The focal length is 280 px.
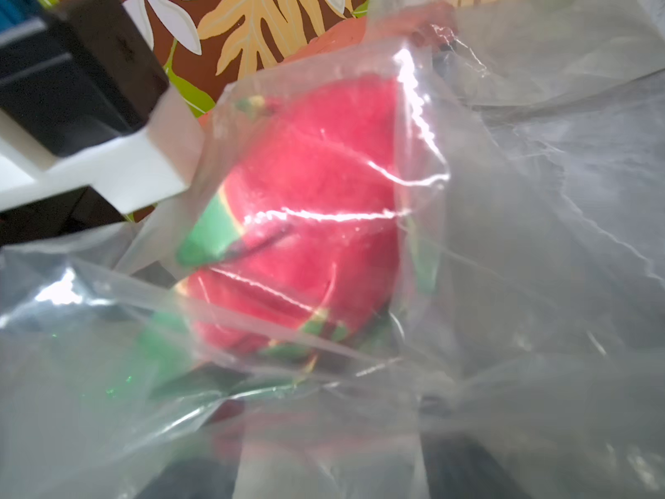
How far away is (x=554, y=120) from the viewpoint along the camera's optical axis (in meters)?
0.189

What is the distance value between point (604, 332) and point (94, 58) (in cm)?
17.8

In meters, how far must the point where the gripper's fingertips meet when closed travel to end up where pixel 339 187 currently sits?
0.070

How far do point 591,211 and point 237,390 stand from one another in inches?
7.35

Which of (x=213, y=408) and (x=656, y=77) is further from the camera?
(x=656, y=77)

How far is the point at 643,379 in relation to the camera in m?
0.095

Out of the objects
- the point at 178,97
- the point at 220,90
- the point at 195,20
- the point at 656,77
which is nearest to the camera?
the point at 178,97

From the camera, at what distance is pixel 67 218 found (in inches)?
4.18

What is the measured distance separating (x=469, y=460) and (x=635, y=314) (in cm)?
9.6

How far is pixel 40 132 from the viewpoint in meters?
0.071

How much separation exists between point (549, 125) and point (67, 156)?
9.92 inches

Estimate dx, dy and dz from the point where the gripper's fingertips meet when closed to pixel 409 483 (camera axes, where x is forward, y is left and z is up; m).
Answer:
(0.006, -0.028, -0.028)

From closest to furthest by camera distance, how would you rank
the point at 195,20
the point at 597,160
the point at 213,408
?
the point at 213,408 < the point at 597,160 < the point at 195,20

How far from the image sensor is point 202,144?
0.087 m

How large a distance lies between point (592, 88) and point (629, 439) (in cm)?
21.0

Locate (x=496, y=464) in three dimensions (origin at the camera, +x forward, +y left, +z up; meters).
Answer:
(0.064, -0.037, -0.046)

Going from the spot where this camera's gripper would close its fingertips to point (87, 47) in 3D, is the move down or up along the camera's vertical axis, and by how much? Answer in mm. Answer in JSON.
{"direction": "up", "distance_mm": 92}

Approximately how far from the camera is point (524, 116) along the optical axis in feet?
0.668

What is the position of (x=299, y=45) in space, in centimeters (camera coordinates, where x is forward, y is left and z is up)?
(45.4, 5.5, 31.0)

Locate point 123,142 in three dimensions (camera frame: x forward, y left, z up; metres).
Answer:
(0.074, 0.056, 0.027)

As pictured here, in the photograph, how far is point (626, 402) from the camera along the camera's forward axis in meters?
0.093

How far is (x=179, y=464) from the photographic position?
0.063m

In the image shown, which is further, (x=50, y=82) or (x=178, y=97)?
(x=178, y=97)

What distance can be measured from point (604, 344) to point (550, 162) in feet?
0.352

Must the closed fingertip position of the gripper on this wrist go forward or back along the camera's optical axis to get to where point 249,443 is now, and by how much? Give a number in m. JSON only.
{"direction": "forward", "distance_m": 0.028}

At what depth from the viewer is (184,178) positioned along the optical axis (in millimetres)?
83

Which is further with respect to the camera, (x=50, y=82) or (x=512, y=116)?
(x=512, y=116)
